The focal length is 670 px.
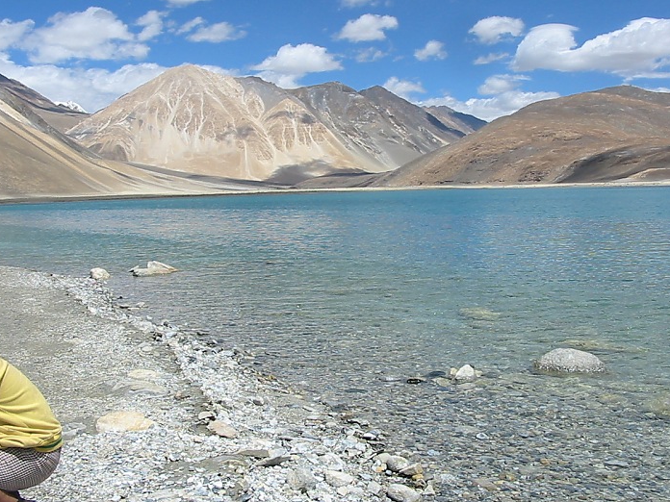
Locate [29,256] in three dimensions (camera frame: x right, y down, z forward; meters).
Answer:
(-14.09, 0.25, 30.91)

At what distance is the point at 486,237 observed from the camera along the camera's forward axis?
117ft

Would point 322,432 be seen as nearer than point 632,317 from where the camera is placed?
Yes

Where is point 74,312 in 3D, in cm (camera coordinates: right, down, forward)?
(-605, 142, 1557)

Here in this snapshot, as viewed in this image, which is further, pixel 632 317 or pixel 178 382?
pixel 632 317

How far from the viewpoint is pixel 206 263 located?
88.3ft

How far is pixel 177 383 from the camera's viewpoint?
9.89m

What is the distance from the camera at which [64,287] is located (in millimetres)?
20097

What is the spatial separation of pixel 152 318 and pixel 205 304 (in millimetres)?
2215

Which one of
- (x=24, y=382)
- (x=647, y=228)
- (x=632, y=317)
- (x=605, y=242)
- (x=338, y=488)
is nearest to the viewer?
(x=24, y=382)

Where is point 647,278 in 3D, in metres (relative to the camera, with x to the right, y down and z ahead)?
(9.39, 0.83, 20.34)

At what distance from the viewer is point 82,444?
280 inches

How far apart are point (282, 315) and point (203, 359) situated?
436 cm

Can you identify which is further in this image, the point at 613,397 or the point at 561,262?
the point at 561,262

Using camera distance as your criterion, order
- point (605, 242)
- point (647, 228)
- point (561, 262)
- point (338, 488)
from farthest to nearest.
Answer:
1. point (647, 228)
2. point (605, 242)
3. point (561, 262)
4. point (338, 488)

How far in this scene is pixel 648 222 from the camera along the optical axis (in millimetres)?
42408

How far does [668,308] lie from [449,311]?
5.13 metres

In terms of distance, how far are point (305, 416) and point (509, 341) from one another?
561 cm

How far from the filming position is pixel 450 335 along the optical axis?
1368 cm

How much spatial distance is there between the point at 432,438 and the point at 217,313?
357 inches

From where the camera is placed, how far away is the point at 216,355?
469 inches

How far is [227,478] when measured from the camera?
6433 mm

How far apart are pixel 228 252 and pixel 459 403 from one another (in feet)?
73.6
